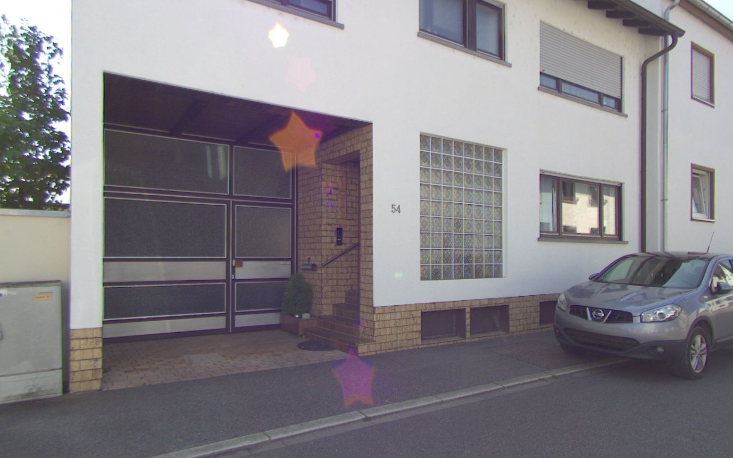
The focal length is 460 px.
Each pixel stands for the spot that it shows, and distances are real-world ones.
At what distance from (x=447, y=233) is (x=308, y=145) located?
2873 millimetres

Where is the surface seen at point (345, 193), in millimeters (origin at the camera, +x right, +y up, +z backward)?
(-386, 627, -8480)

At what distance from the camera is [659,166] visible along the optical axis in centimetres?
1128

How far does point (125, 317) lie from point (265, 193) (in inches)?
122

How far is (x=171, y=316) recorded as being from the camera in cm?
747

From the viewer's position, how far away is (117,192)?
7.09 meters

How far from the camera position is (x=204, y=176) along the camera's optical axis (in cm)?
788

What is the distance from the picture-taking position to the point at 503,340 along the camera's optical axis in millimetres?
7800

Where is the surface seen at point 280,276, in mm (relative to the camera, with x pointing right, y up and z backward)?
(-1627, -864, -8669)

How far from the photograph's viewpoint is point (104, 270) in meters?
6.88

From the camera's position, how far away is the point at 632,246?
1120cm

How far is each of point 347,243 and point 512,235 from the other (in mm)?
3038

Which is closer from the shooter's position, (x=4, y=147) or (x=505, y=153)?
(x=4, y=147)

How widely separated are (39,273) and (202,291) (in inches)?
129

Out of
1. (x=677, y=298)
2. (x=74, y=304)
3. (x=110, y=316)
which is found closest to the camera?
(x=74, y=304)

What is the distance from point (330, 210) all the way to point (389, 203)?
155 centimetres

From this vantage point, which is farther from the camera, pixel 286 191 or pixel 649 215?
pixel 649 215

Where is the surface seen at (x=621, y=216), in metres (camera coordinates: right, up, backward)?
(5.82, 0.26, -10.96)

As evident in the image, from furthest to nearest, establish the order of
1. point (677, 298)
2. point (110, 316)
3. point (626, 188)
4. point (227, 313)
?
point (626, 188) → point (227, 313) → point (110, 316) → point (677, 298)

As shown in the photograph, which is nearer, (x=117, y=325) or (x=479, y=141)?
(x=117, y=325)

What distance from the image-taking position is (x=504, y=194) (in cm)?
862

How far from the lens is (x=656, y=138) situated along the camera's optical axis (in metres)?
11.4

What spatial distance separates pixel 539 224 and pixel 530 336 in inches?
108
